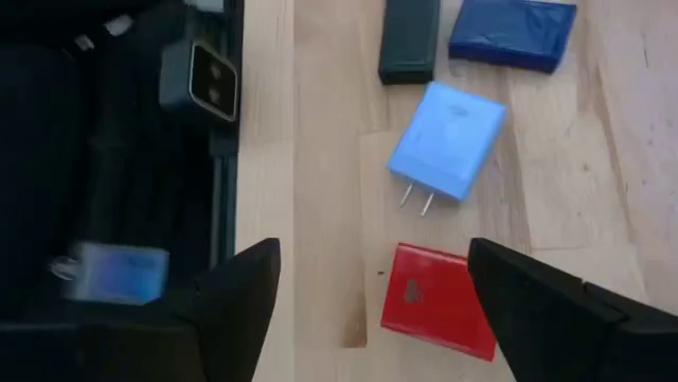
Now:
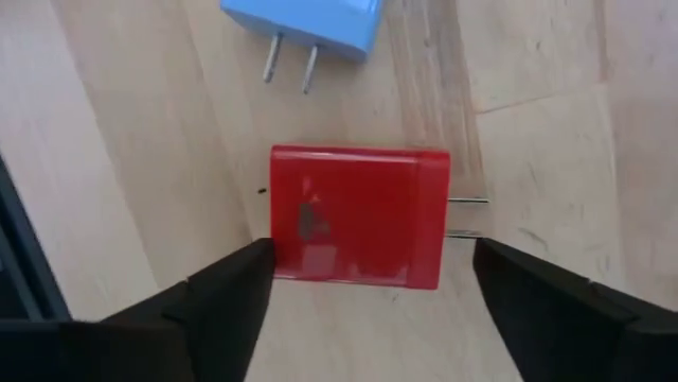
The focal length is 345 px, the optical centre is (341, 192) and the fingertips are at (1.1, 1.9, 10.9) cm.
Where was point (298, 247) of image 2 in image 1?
[401, 307]
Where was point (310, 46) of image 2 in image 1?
[430, 192]
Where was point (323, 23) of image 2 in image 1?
[440, 181]
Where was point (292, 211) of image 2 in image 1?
[403, 283]
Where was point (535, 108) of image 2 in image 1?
[578, 253]
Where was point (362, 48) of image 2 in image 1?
[460, 198]
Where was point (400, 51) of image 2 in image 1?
[484, 203]
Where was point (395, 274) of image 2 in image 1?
[462, 342]
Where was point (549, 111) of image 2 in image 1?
[589, 257]
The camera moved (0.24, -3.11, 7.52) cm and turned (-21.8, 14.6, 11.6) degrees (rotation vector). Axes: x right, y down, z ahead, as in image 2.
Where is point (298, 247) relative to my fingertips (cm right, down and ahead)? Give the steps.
Same point in image 1: (401, 307)
Lens distortion: small
Without the rotation = (401, 307) rotated by (21.8, -14.6, -11.6) degrees = (319, 167)
Disparity in y = 167 − 247 = -80 px
Pixels from centre = 167 − 192 = -25 px
Depth = (focal length × move down − pixels from centre × move ahead) / disparity = (345 × (-3.11) − (-25) × 7.52) / (-80) = (-1072.95 − (-188)) / (-80) = -884.95 / (-80) = 11.1 cm
Right of the camera = (x − centre x) × depth / focal length = (298 − 341) × 11.1 / 345 = -1.4 cm
Down from the camera = (y − centre y) × depth / focal length = (247 − 192) × 11.1 / 345 = 1.8 cm
From the fingertips = (right, down, depth) − fingertips = (-1.4, 1.8, 11.1) − (1.1, 1.9, 10.9) = (-2.5, -0.1, 0.2) cm
Between the fingers? maybe
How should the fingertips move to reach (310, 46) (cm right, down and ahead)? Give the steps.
Same point in image 1: (430, 192)
Lens distortion: small
Without the rotation = (430, 192) rotated by (21.8, -14.6, -11.6) degrees = (327, 46)
Disparity in x = 327 − 310 = 17 px
Pixels from centre = 327 − 341 = -14 px
Depth = (focal length × move right − pixels from centre × move ahead) / disparity = (345 × 0.24 − (-14) × 7.52) / 17 = (82.8 − (-105.28)) / 17 = 188.08 / 17 = 11.1 cm
Right of the camera = (x − centre x) × depth / focal length = (310 − 341) × 11.1 / 345 = -1.0 cm
Down from the camera = (y − centre y) × depth / focal length = (46 − 192) × 11.1 / 345 = -4.7 cm
From the fingertips = (right, down, depth) − fingertips = (-1.0, -4.7, 11.1) − (1.1, 1.9, 10.9) = (-2.1, -6.6, 0.2) cm
Between the fingers? no
